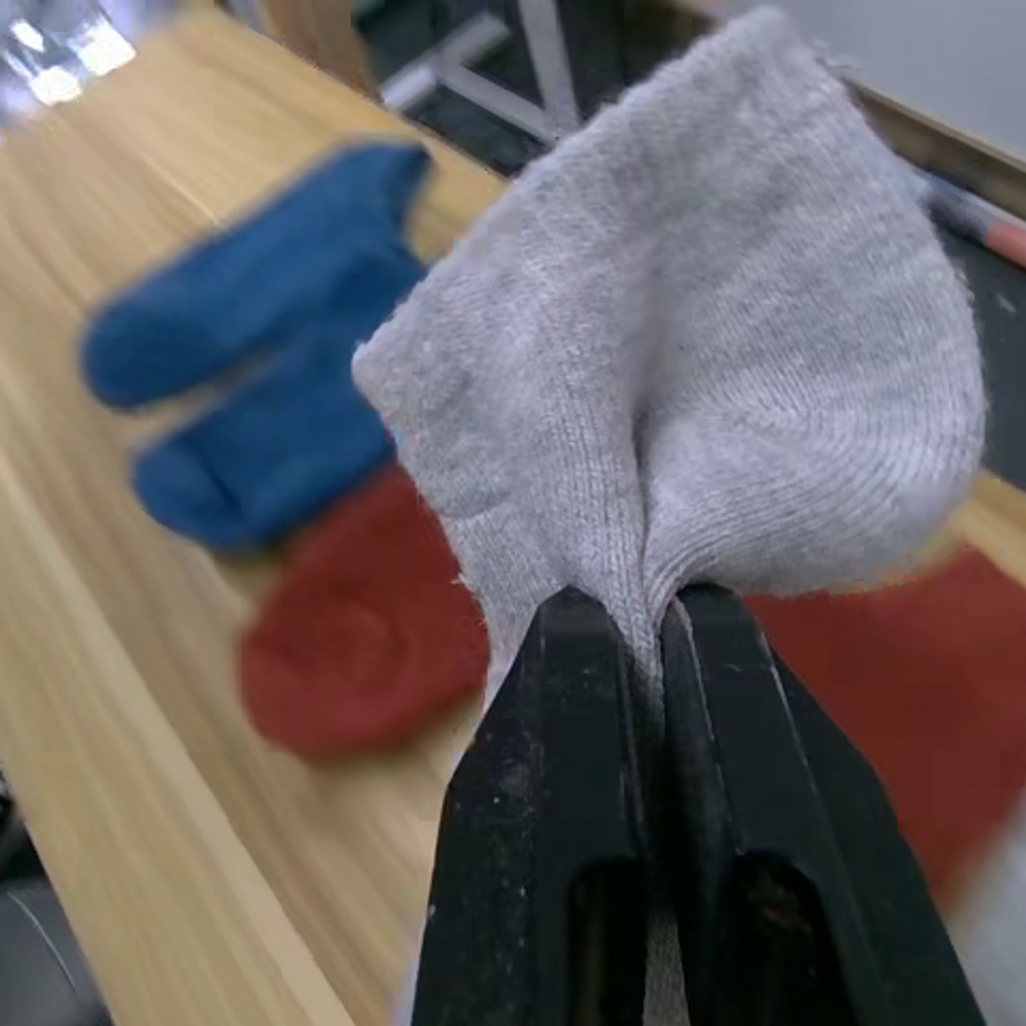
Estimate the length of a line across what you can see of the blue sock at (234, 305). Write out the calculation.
Actual size ~ 16.3 cm
Endpoints: (97, 395), (418, 186)
Apparent size = sqrt((418 - 97)**2 + (395 - 186)**2) = 383 px
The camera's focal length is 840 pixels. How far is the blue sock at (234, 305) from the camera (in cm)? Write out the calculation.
Depth = focal length * actual size / apparent size = 840 * 16.3 / 383 = 35.7 cm
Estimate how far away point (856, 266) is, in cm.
9.4
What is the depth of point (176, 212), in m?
0.420
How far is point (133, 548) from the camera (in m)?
0.313
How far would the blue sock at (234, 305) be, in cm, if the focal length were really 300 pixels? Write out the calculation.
Depth = focal length * actual size / apparent size = 300 * 16.3 / 383 = 12.8 cm
